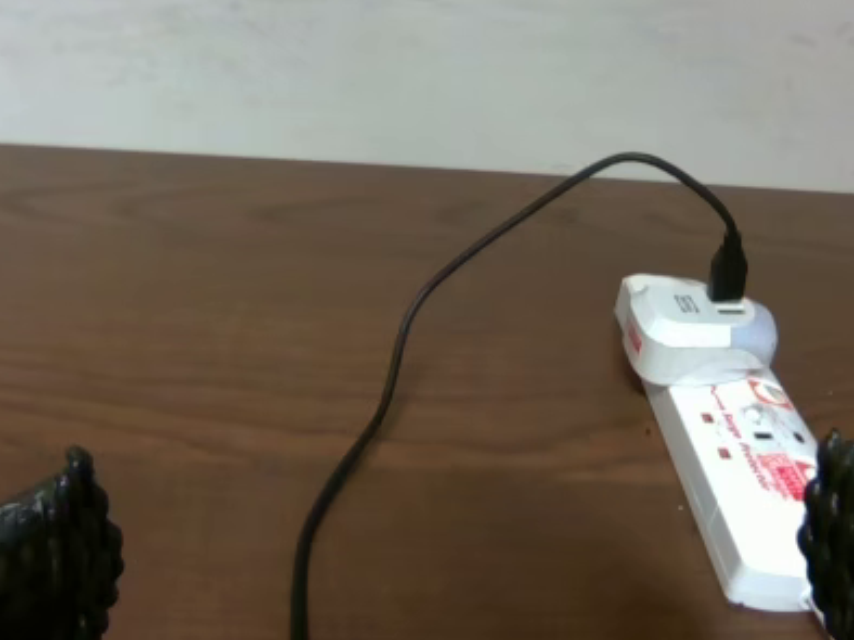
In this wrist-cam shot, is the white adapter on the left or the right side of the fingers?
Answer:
The answer is right.
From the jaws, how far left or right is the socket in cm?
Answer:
12.7 centimeters to the right, more or less.
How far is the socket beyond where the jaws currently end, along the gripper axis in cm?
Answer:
The socket: 16.8 centimeters.
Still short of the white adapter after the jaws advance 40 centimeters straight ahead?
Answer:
no
